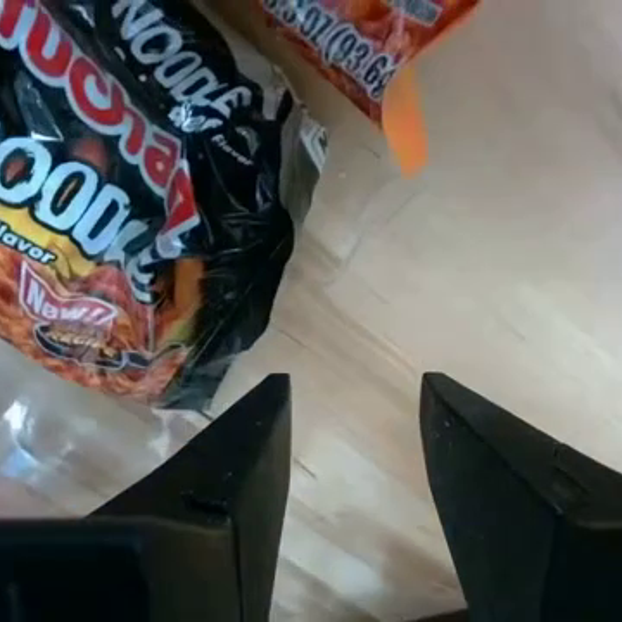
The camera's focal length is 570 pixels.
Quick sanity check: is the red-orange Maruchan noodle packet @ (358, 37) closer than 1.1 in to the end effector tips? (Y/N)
N
